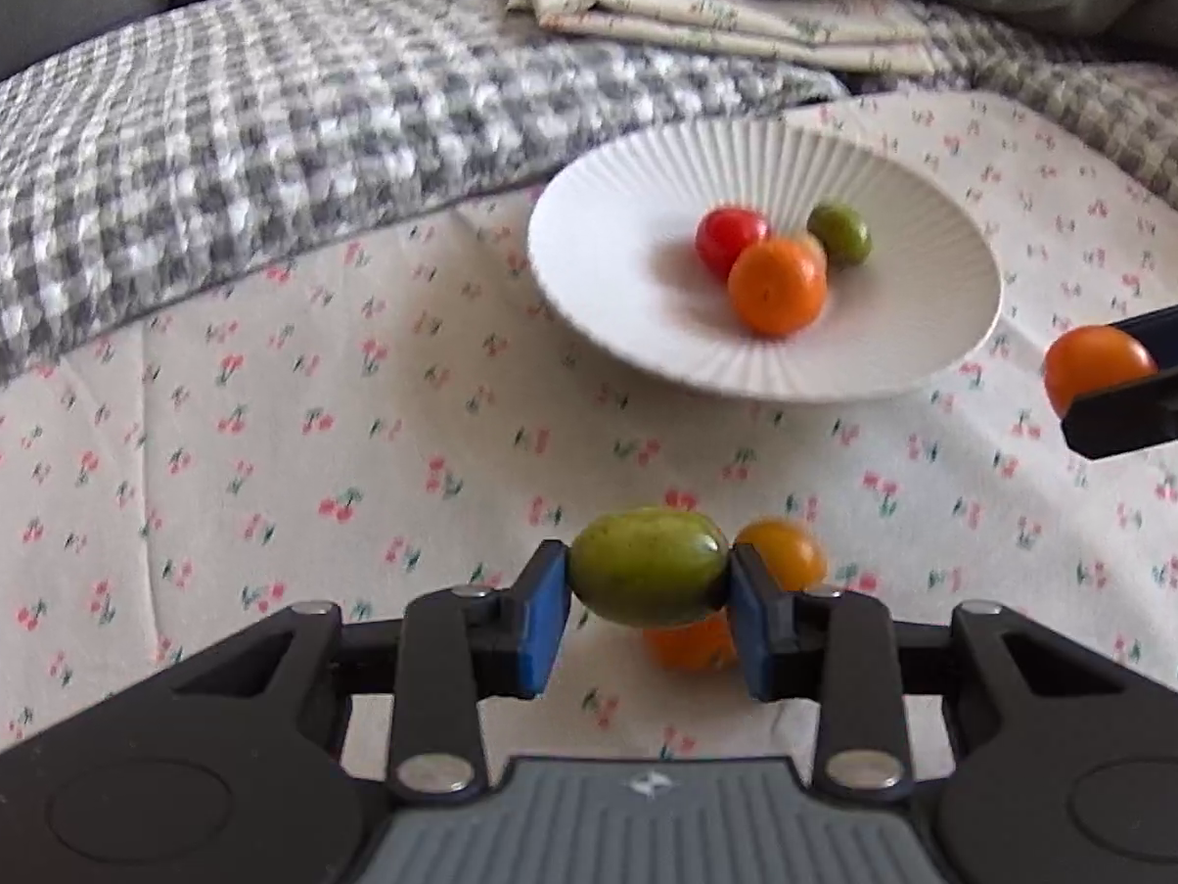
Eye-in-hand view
Is the cherry-print cloth seen at (367, 424) closer to the image's left edge than to its right edge?
(1) yes (2) no
-> 1
If a fog effect that thickens with distance were added to this image, which of the orange seen at (775, 278) or the green fruit seen at (650, 566) would look more washed out?
(1) the orange (2) the green fruit
-> 1
After exchanging the two side halves of this picture, would the left half contain the part of the cherry-print cloth seen at (367, 424)?
(1) no (2) yes
-> 1
For a person standing where the camera is and facing the same way, which hand, right or left, is farther from the orange seen at (775, 278)?
(1) left (2) right
-> 1
